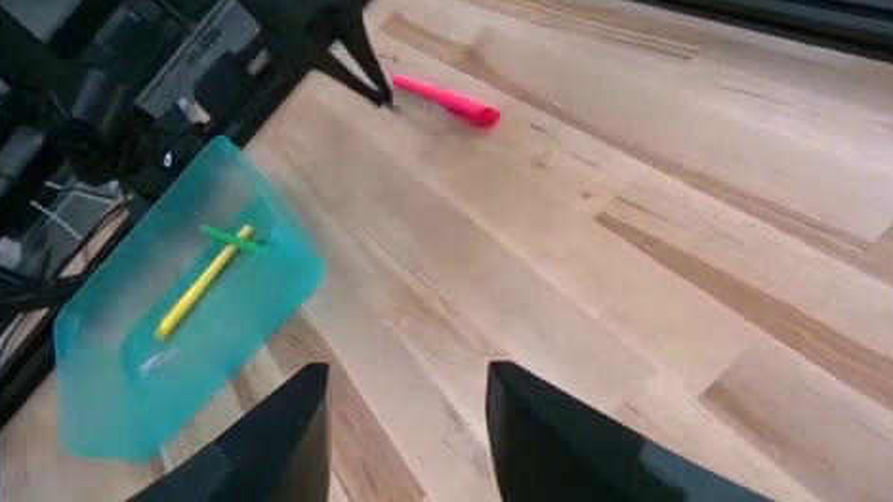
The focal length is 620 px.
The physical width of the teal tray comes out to 0.261 m.
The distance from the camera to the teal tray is 0.577 m.
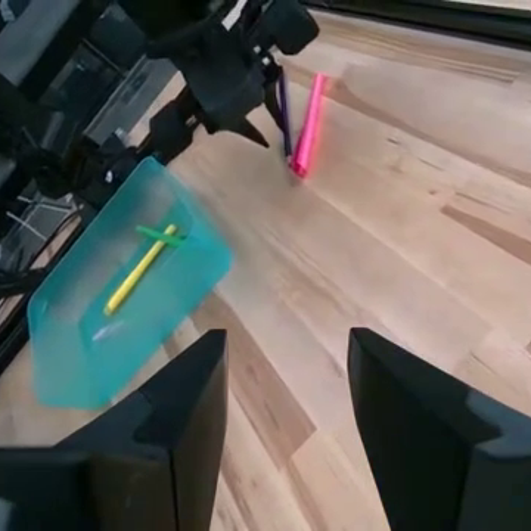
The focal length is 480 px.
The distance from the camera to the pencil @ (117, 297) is 0.589 m.
